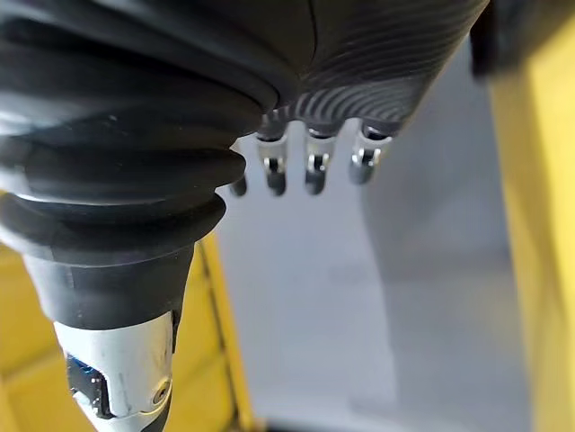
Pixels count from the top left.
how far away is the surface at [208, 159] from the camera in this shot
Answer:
I'd say 6 centimeters.
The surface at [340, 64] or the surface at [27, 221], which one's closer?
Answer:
Pretty sure it's the surface at [27, 221].
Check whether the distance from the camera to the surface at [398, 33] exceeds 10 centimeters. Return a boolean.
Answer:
False
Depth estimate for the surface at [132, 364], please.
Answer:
I'd say 7 centimeters.
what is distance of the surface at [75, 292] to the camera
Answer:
Its depth is about 6 centimeters.
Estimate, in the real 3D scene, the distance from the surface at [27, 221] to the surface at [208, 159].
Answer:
That's roughly 4 centimeters.
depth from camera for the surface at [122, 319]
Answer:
Looks like 7 centimeters.
